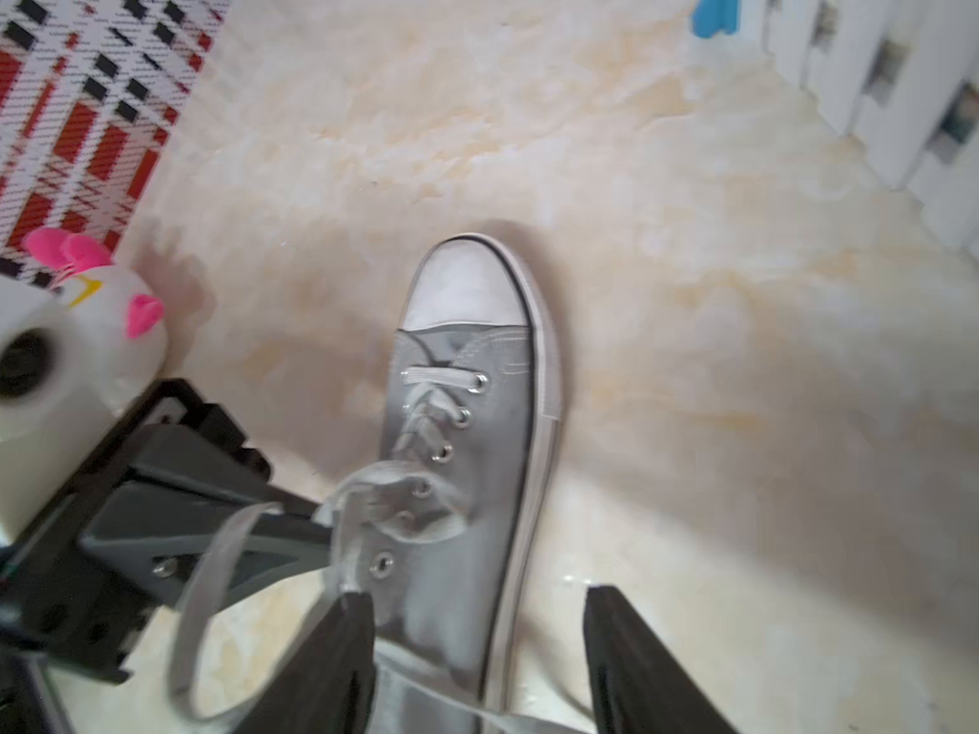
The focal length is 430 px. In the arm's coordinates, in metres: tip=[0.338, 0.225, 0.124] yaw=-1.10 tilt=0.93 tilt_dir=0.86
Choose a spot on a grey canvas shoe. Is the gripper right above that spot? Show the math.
Grey canvas shoe: at (432, 516)
Going straight down, the gripper lands at: (589, 593)
Offset right in the image ≈ -0.051 m
Offset up in the image ≈ 0.028 m
Image right, in the arm's axes = (cos(yaw), sin(yaw)) = (cos(-1.10), sin(-1.10)) = (0.454, -0.891)
Image up, in the arm's axes = (-sin(yaw), cos(yaw)) = (0.891, 0.454)
Move = offset right × image right + offset up × image up = -0.051 × (0.454, -0.891) + 0.028 × (0.891, 0.454) = (0.002, 0.058) m
New position = tip + move = (0.338, 0.225) + (0.002, 0.058) = (0.340, 0.283) m
Distance to move = √(0.002² + 0.058²) = 0.058 m
Lined up (within 0.02 m)? 0.058 ≥ 0.02, so no
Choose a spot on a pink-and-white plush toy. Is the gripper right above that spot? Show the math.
Pink-and-white plush toy: at (104, 292)
Going straight down, the gripper lands at: (589, 593)
Offset right in the image ≈ -0.365 m
Offset up in the image ≈ 0.200 m
Image right, in the arm's axes = (cos(yaw), sin(yaw)) = (cos(-1.10), sin(-1.10)) = (0.454, -0.891)
Image up, in the arm's axes = (-sin(yaw), cos(yaw)) = (0.891, 0.454)
Move = offset right × image right + offset up × image up = -0.365 × (0.454, -0.891) + 0.200 × (0.891, 0.454) = (0.012, 0.416) m
New position = tip + move = (0.338, 0.225) + (0.012, 0.416) = (0.350, 0.641) m
Distance to move = √(0.012² + 0.416²) = 0.416 m
Lined up (within 0.02 m)? 0.416 ≥ 0.02, so no
